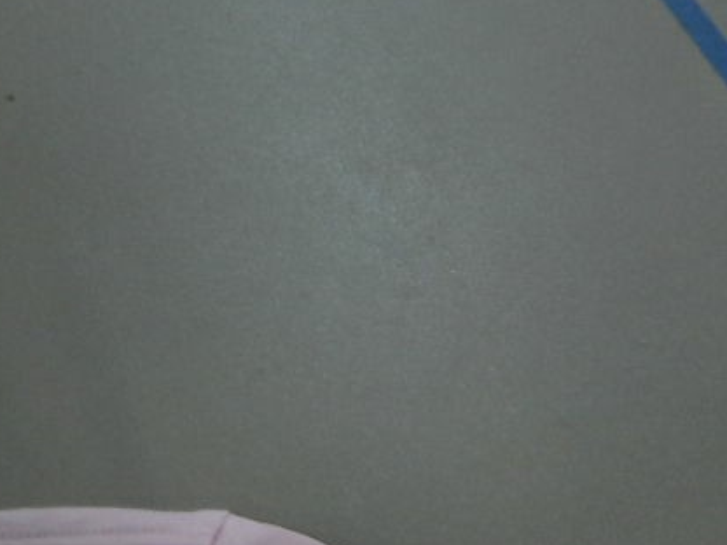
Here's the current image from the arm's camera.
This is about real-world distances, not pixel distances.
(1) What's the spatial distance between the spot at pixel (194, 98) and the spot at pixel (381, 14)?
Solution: Approximately 69 millimetres
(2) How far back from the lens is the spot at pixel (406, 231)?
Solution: Approximately 244 millimetres
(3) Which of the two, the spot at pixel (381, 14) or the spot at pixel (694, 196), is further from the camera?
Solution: The spot at pixel (381, 14)
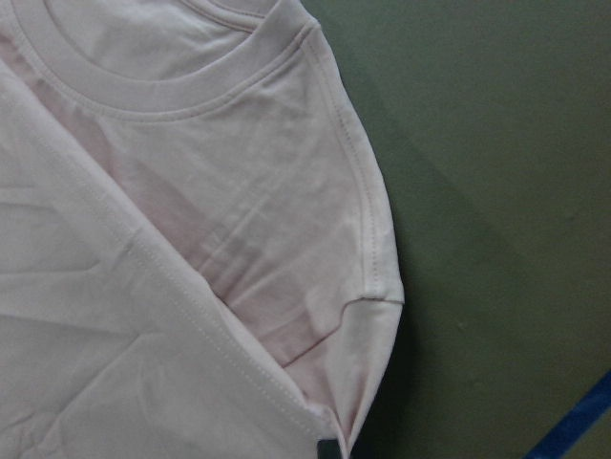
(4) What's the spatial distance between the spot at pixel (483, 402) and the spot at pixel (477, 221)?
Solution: Approximately 77 millimetres
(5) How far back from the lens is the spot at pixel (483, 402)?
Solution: Approximately 188 millimetres
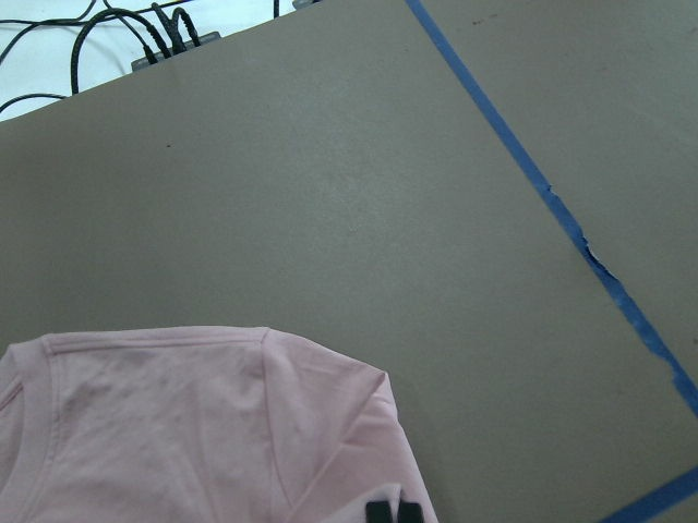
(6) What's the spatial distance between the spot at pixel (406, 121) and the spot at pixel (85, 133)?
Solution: Approximately 232 millimetres
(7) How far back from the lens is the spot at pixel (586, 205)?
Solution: Approximately 323 millimetres
